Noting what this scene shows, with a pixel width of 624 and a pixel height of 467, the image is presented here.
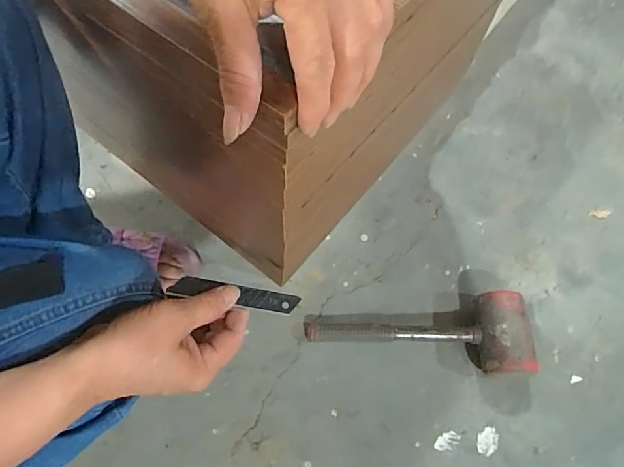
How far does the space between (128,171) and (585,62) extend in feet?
2.809

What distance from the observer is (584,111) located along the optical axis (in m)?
0.802

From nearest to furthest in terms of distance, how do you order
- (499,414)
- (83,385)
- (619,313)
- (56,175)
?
(83,385) < (56,175) < (499,414) < (619,313)

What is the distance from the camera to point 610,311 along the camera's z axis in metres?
0.642

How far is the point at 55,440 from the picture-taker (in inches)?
13.37

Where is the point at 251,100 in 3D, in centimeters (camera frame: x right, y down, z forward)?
(-3.0, -6.6, 22.3)

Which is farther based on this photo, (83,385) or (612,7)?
(612,7)

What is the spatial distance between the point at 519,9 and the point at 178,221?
2.562 feet

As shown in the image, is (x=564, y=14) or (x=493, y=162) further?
(x=564, y=14)

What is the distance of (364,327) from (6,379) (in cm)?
40.6

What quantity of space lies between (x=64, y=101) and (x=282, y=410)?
0.415m

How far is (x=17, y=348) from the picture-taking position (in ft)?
0.990

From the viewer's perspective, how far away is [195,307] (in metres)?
0.318

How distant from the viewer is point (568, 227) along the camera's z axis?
70.2 centimetres

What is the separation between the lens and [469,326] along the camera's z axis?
0.587m

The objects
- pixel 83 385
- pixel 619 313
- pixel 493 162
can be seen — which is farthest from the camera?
pixel 493 162

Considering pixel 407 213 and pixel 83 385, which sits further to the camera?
pixel 407 213

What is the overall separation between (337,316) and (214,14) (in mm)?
471

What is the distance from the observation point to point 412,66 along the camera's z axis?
35.7 cm

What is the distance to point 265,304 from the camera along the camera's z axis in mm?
361

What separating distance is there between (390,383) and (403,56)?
41.1cm

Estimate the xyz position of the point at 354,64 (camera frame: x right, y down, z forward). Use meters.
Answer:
(0.021, -0.082, 0.220)

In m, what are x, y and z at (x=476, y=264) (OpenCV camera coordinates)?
(0.243, 0.046, 0.667)
